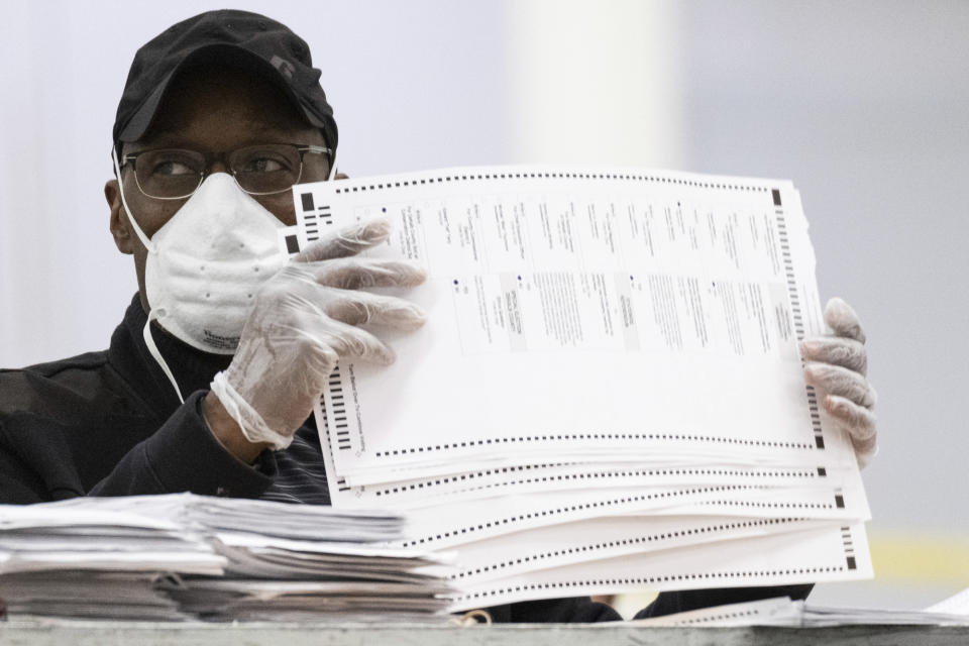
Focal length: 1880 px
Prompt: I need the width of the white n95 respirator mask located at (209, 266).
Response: Approximately 0.10 meters.

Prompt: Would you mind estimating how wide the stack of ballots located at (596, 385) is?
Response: Approximately 0.36 meters.

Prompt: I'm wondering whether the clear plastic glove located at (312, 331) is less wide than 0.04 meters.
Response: No.

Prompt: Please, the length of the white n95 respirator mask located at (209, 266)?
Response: Approximately 0.14 meters.

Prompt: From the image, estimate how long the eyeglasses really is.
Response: Approximately 0.15 meters.

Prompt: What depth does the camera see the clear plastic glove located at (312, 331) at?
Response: Approximately 1.06 meters.

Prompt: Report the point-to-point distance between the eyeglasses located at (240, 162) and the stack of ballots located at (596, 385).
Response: Approximately 0.37 meters.

